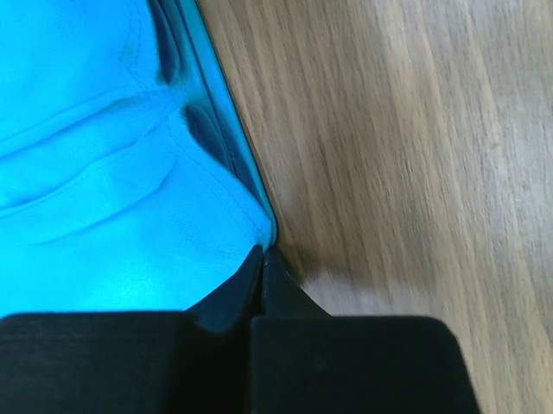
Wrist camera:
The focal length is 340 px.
Operator: Estimate how far from the lens the point at (483, 170) is. I need it in cm.
Robot: approx. 11.7 centimetres
Operator: Need the closer of the point at (180, 212) and the point at (258, 255) to the camera.
Robot: the point at (258, 255)
Operator: How far away does the point at (167, 222) sit from the point where this was shot? I need it in cm.
Robot: approx. 15.2 centimetres
Operator: What is the distance between the point at (358, 163) and the point at (77, 18), measured point to point? I need it in cm.
Robot: approx. 12.3 centimetres
Operator: depth from camera for the point at (77, 18)
I need it in cm.
Robot: approx. 13.0 centimetres
Operator: Depth estimate for the point at (206, 273), please. I need it in cm.
Robot: approx. 15.6 centimetres
Operator: I'm wondering how far the point at (206, 273) is from the point at (180, 212). I need it in cm.
Robot: approx. 3.1 centimetres
